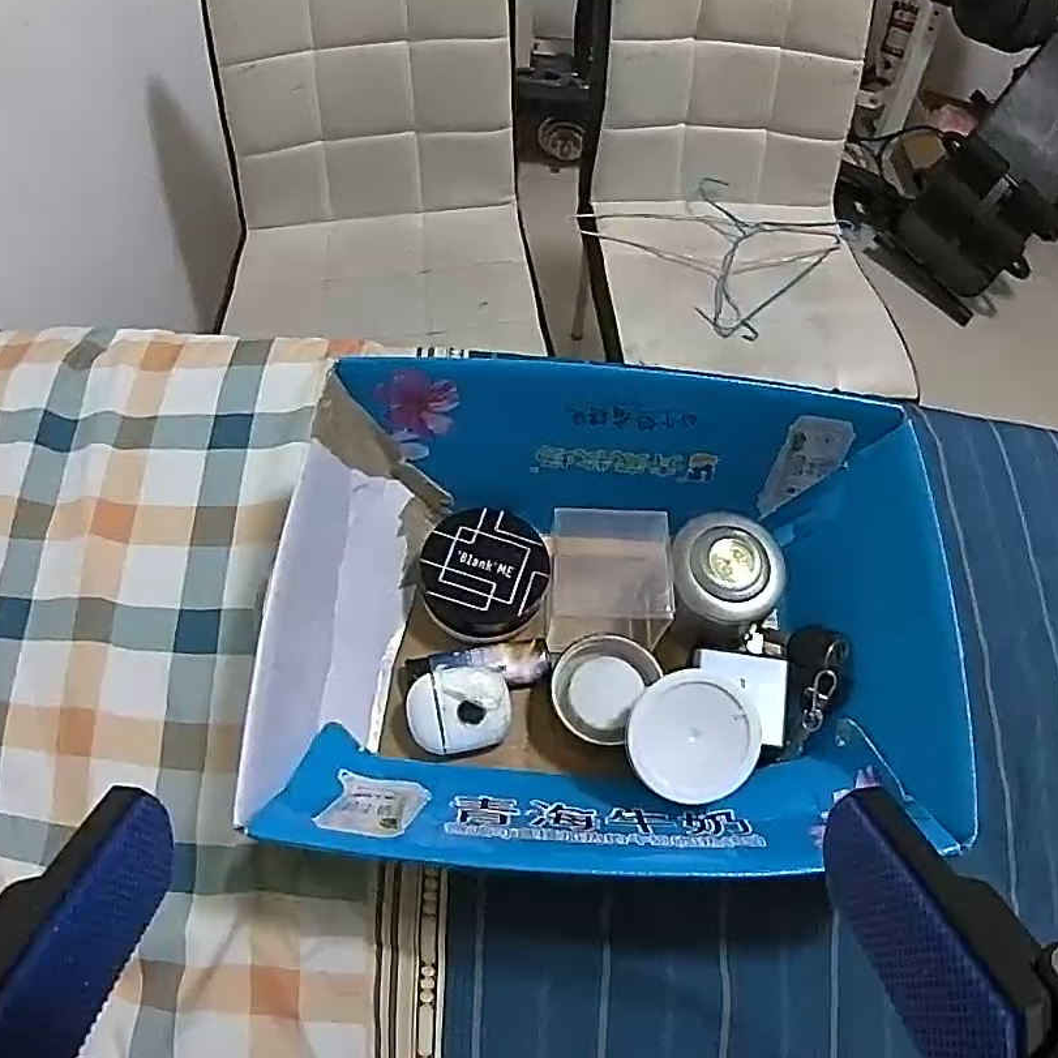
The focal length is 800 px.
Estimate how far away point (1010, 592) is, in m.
0.490
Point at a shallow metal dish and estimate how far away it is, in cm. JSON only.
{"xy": [603, 693], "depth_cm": 42.3}
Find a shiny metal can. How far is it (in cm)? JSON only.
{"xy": [731, 575], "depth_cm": 41.8}
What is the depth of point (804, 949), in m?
0.391
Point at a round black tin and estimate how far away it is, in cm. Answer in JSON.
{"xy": [485, 569], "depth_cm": 44.2}
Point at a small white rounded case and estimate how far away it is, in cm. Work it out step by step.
Pixel: (457, 710)
Opposite edges: (405, 717), (512, 705)
Apparent size = √((512 − 405)² + (717 − 705)²) = 108 px
True size ≈ 5.6 cm
Depth = focal length × true size / apparent size = 800 × 5.6 / 108 = 41.5 cm
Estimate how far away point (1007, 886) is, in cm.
40.8
